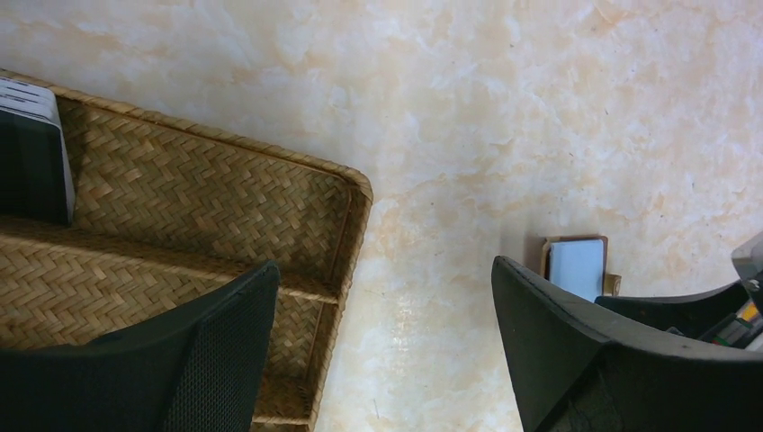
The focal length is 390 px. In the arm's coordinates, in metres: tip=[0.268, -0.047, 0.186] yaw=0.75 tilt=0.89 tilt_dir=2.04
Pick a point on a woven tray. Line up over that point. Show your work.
Woven tray: at (202, 202)
Where the gripper would land: (318, 235)
Gap right in the image ≈ -0.084 m
Gap up in the image ≈ 0.025 m
Image right, in the arm's axes = (cos(yaw), sin(yaw)) = (cos(0.75), sin(0.75)) = (0.732, 0.682)
Image up, in the arm's axes = (-sin(yaw), cos(yaw)) = (-0.682, 0.732)
Move = gap right * image right + gap up * image up = -0.084 * (0.732, 0.682) + 0.025 * (-0.682, 0.732) = (-0.079, -0.039) m
New position = tip + move = (0.268, -0.047) + (-0.079, -0.039) = (0.189, -0.086) m
Distance to move = sqrt((-0.079)^2 + (-0.039)^2) = 0.088 m
Already lined up (within 0.02 m)? 0.088 >= 0.02, so no
